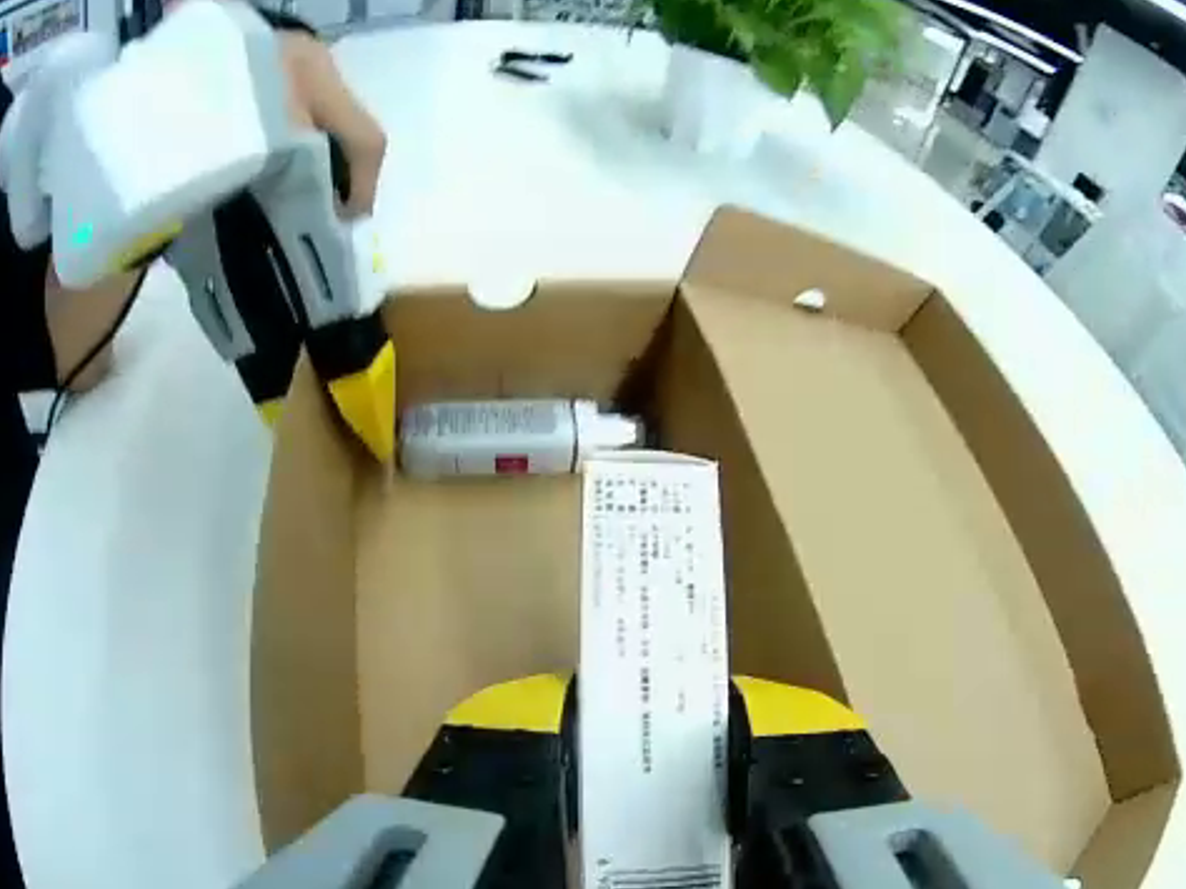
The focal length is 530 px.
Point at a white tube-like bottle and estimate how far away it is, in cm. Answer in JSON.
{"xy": [474, 434], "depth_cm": 23.3}
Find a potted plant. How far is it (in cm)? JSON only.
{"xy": [789, 8], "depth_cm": 38.7}
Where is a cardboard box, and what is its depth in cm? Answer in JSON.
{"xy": [919, 569], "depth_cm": 16.3}
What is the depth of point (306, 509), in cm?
15.7
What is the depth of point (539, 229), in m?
0.402
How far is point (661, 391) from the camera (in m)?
0.249
